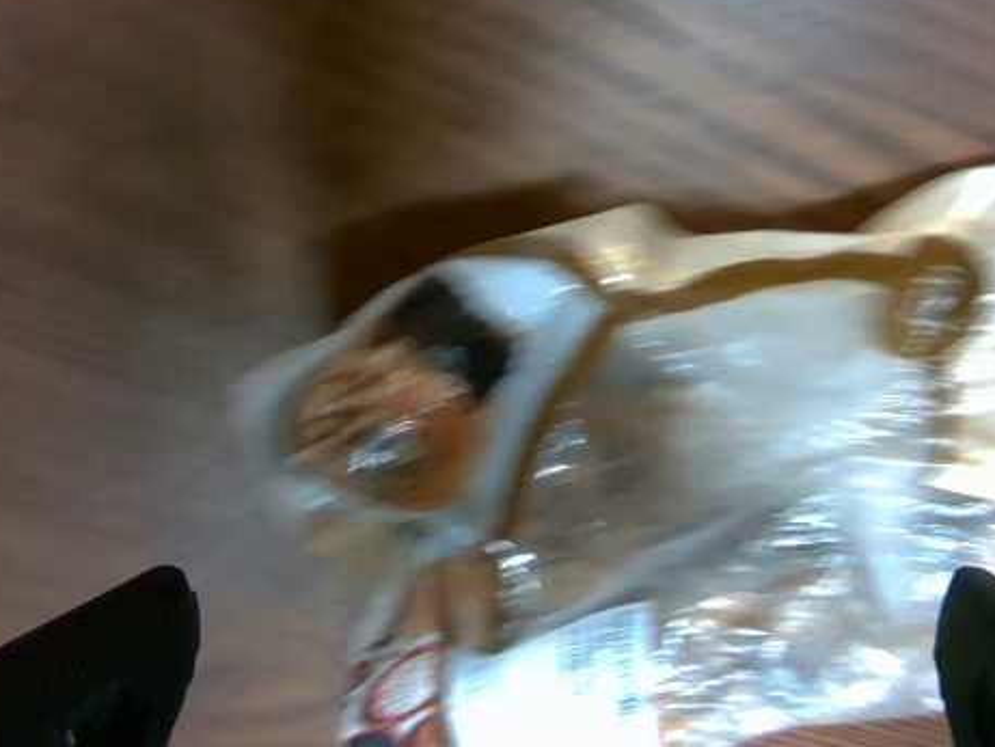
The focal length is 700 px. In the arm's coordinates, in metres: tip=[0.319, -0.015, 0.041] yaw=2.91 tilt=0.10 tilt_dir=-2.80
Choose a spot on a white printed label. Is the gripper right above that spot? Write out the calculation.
White printed label: pixel (562, 691)
Going straight down, the gripper lands at: (532, 458)
Error right in the picture ≈ 0.005 m
Error up in the picture ≈ -0.046 m
Picture right, in the arm's axes = (cos(yaw), sin(yaw)) = (cos(2.91), sin(2.91)) = (-0.973, 0.230)
Picture up, in the arm's axes = (-sin(yaw), cos(yaw)) = (-0.230, -0.973)
Move = error right × picture right + error up × picture up = 0.005 × (-0.973, 0.230) + (-0.046) × (-0.230, -0.973) = (0.006, 0.046) m
Goal = tip + move = (0.319, -0.015) + (0.006, 0.046) = (0.325, 0.031) m
Distance to move = √(0.006² + 0.046²) = 0.046 m
Lined up (within 0.02 m)? 0.046 ≥ 0.02, so no
